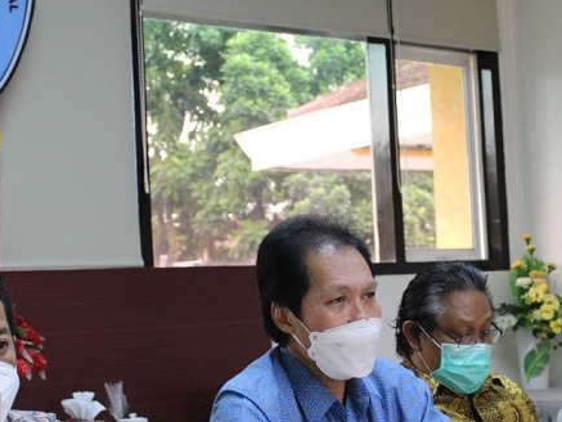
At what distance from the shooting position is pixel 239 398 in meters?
2.14

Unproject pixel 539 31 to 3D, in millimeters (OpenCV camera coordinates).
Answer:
(1227, -852, 5505)

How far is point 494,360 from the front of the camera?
5.33m

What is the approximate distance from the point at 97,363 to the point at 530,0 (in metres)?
2.74

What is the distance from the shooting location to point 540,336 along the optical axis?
205 inches

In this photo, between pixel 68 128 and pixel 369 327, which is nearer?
pixel 369 327

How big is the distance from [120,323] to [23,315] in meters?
0.38

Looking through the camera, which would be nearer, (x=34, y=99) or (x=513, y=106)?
(x=34, y=99)

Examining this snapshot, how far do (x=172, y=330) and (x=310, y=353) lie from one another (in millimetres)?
2262

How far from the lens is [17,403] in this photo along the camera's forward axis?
159 inches

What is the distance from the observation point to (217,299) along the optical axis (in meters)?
4.61

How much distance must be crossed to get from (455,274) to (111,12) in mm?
2064

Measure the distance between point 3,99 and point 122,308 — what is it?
864 mm

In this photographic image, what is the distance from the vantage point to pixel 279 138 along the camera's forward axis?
512cm

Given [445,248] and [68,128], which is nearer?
[68,128]

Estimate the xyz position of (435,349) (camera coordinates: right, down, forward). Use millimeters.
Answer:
(392, 351, 2932)

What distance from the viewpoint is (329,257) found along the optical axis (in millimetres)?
2321

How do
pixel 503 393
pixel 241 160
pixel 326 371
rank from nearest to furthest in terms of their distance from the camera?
pixel 326 371 < pixel 503 393 < pixel 241 160

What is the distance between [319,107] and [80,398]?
1836 mm

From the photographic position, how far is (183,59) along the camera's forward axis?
5059mm

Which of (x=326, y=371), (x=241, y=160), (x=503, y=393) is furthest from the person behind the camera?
(x=241, y=160)

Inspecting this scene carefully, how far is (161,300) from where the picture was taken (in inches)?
176

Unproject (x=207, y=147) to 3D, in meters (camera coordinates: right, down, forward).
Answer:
(-0.31, -0.27, 5.08)
